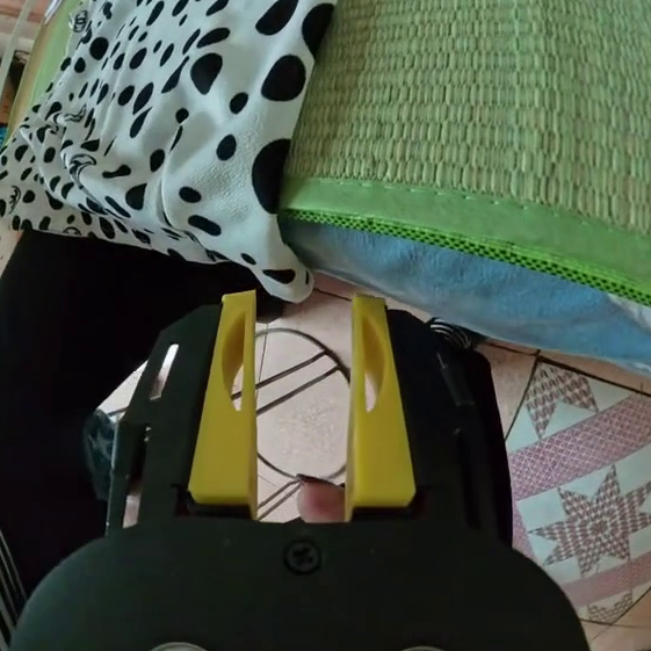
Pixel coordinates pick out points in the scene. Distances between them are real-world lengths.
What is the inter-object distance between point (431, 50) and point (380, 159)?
5.6 cm

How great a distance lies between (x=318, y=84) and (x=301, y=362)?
85.4 cm

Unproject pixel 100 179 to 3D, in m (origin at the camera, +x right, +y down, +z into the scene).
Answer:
(-0.171, -0.110, 0.194)

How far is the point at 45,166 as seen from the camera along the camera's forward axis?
0.893 ft

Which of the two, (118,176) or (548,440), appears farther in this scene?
(548,440)

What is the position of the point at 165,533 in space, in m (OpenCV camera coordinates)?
(-0.028, 0.037, 0.046)

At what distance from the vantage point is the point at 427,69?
106 mm

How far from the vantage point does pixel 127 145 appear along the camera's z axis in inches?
7.46

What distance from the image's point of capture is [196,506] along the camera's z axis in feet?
0.192

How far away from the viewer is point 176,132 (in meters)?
0.171

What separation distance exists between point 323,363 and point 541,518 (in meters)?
0.749

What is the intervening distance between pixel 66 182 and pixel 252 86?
28.6 centimetres

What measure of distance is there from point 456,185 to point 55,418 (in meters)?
0.474

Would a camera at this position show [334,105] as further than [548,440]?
No

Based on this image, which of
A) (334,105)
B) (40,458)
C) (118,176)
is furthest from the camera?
(40,458)

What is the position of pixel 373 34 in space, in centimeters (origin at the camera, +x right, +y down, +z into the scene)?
(2.5, -13.5, 11.4)

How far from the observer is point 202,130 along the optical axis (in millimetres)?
149

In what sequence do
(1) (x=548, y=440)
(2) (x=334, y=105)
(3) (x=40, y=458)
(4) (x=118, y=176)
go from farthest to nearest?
(1) (x=548, y=440) → (3) (x=40, y=458) → (4) (x=118, y=176) → (2) (x=334, y=105)

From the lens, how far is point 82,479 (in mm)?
309

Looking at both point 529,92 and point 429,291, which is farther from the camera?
point 429,291

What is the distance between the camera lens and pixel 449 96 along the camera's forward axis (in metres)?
0.104

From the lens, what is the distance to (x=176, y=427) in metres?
0.070

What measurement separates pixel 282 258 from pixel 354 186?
0.204 feet
